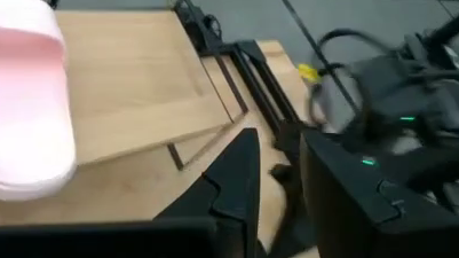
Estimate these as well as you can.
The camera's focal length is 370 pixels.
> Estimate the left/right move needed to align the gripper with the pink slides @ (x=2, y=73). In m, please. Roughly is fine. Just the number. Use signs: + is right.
-0.23
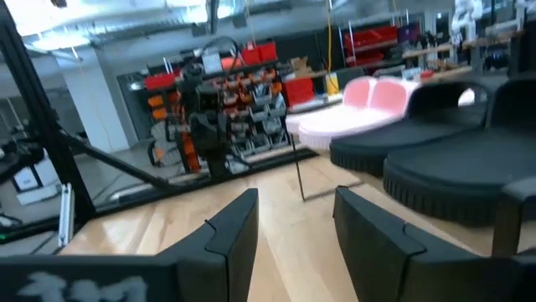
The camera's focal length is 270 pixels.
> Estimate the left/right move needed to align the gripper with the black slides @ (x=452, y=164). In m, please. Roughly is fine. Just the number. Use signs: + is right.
0.11
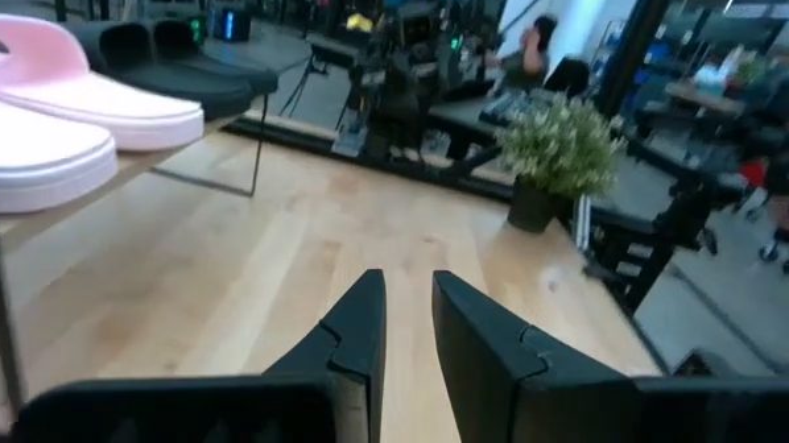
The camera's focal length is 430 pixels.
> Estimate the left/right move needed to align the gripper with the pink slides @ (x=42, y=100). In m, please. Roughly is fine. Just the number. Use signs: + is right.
-0.23
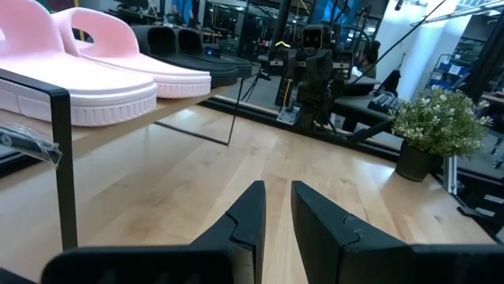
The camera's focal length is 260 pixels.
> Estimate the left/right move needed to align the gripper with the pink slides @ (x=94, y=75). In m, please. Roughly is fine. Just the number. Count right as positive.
-0.13
